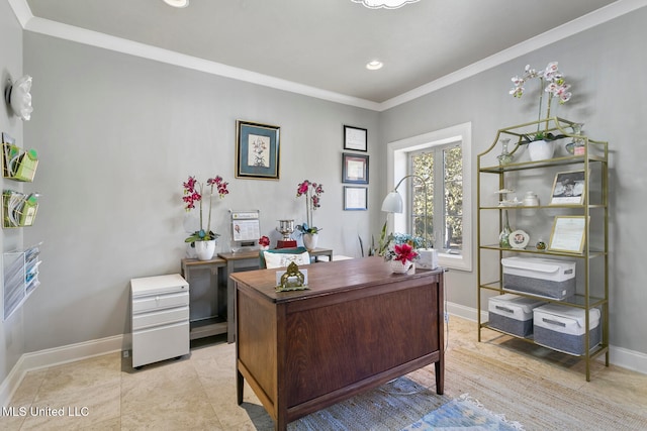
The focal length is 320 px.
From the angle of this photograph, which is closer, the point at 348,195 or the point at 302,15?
the point at 302,15

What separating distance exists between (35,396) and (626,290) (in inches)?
168

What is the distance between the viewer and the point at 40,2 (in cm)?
227

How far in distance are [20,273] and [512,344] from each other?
380 centimetres

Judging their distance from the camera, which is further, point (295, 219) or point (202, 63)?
point (295, 219)

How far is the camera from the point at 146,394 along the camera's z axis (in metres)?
2.12

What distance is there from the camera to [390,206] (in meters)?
2.56

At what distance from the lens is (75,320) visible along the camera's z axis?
8.66 ft

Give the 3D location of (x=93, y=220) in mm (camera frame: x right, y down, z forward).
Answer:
(-1954, 43, 2686)

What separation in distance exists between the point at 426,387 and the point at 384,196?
8.78 feet

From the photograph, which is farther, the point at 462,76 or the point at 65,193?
the point at 462,76

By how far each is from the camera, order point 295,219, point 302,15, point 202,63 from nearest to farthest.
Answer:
point 302,15 < point 202,63 < point 295,219

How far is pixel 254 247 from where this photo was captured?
3432 millimetres

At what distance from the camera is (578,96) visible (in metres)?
2.61

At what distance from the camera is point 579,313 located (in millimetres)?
2377

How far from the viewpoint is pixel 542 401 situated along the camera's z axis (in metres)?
2.00

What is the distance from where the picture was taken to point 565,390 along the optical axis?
2.12 metres

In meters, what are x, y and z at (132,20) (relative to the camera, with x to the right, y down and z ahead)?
(-1.50, -1.54, 2.49)

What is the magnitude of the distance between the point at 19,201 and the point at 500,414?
10.9ft

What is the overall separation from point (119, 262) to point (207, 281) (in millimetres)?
792

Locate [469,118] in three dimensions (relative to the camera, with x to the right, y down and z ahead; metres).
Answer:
(1.56, -1.04, 3.38)

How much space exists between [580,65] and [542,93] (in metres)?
0.31

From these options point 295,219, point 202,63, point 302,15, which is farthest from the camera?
point 295,219
